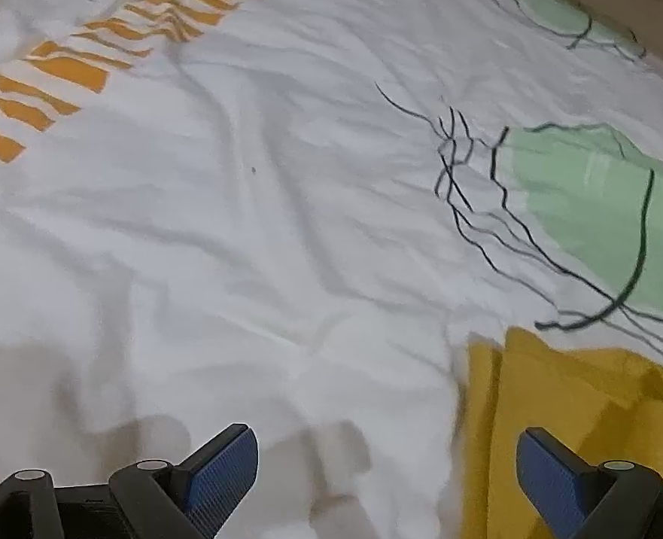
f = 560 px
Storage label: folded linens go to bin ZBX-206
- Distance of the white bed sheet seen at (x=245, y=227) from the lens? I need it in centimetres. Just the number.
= 27.7
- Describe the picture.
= A gripper's two dark jaws with blue pads are over a wrinkled white sheet printed with orange stripes, green shapes and black lines, with a yellow cloth at the lower right.
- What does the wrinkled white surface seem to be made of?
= Fabric
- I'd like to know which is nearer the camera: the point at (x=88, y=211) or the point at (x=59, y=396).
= point at (x=59, y=396)
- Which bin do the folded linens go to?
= ZBX-206
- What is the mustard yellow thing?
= A folded piece of cloth
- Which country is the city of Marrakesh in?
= Morocco
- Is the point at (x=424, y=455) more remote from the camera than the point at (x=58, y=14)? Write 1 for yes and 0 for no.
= 0
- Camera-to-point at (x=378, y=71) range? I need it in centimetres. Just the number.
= 45.3
